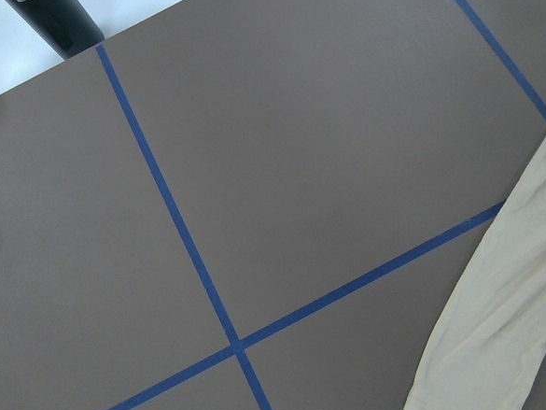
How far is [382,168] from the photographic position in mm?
467

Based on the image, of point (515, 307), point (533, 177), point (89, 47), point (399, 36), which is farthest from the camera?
point (89, 47)

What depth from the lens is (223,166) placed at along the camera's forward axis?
484 millimetres

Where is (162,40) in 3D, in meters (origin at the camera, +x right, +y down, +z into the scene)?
(-0.134, -0.200, 0.529)

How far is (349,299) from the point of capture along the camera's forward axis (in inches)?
17.24

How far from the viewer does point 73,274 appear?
468mm

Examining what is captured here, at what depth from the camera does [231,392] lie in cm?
42.6

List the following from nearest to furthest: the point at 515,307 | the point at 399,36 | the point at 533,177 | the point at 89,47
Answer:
the point at 515,307 → the point at 533,177 → the point at 399,36 → the point at 89,47

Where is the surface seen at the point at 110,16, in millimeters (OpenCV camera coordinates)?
(-240, -279, 639)

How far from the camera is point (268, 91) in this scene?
0.501 metres

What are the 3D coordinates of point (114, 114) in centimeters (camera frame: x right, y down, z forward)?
(-18.7, -10.7, 51.1)

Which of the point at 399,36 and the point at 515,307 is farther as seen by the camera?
the point at 399,36

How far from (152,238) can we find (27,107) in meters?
0.234

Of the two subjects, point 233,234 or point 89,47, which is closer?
point 233,234

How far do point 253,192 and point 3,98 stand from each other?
33.8 cm

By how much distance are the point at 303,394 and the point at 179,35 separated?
430mm

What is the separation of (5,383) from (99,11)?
0.514 metres

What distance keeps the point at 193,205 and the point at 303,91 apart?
0.180 meters

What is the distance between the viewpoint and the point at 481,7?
0.503 metres

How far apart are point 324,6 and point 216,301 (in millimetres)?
365

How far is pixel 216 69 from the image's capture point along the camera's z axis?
0.514 meters

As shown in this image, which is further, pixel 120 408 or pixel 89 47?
pixel 89 47

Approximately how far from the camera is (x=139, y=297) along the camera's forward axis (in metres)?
0.456
